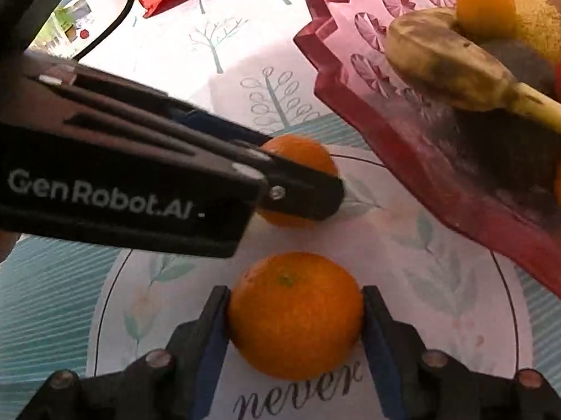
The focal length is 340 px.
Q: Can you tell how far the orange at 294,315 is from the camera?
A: 3.7 in
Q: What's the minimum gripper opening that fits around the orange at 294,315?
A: 1.7 in
